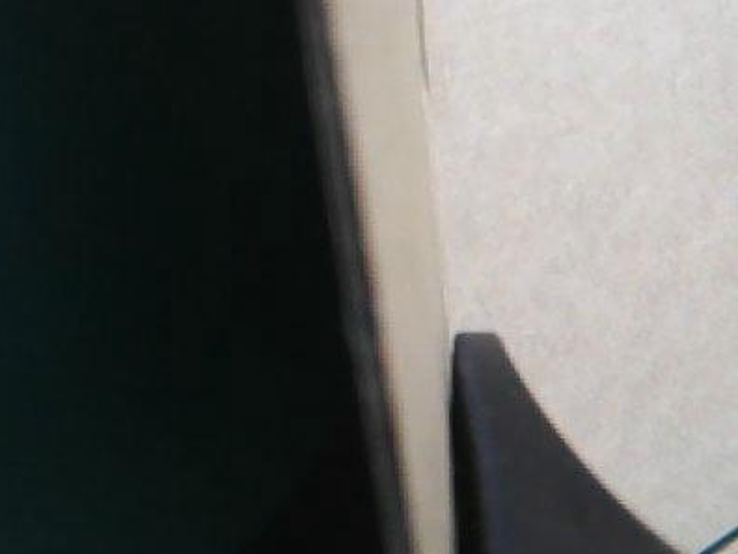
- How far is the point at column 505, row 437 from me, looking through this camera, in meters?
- About 0.092 meters
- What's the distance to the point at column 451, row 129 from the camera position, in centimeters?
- About 15.4 centimeters
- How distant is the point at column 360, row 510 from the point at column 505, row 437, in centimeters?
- About 1.7 centimeters
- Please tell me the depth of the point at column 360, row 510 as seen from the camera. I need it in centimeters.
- About 8.2 centimeters
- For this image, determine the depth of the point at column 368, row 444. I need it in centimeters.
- About 9.4 centimeters
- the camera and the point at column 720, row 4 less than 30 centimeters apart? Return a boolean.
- True
